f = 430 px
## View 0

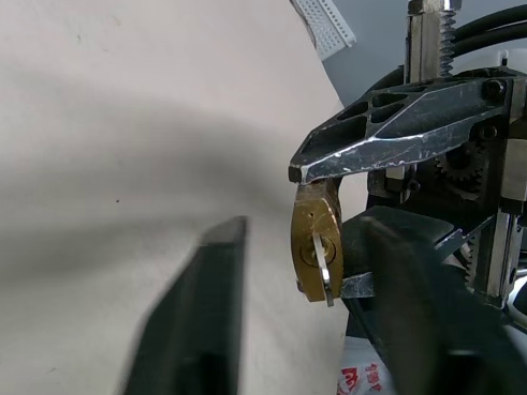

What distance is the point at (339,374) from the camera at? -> about 335 mm
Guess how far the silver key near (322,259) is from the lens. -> about 99 mm
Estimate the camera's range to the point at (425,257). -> about 86 mm
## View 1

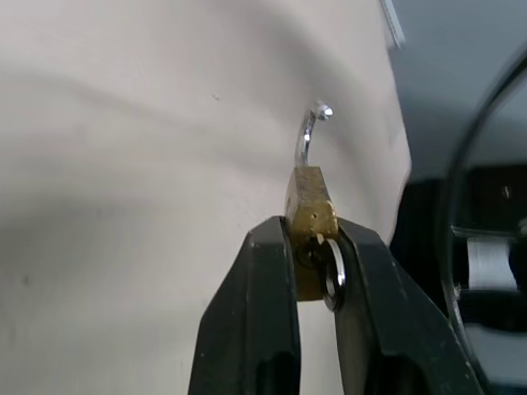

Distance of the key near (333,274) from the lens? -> about 81 mm
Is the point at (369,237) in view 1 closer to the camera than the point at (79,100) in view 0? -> yes
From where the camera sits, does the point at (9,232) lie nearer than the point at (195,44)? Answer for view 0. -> yes
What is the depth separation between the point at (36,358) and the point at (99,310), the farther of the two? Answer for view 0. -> about 29 mm
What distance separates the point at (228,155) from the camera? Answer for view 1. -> about 196 mm
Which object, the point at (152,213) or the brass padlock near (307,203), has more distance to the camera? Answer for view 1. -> the point at (152,213)
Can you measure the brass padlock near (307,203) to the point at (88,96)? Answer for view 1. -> about 82 mm
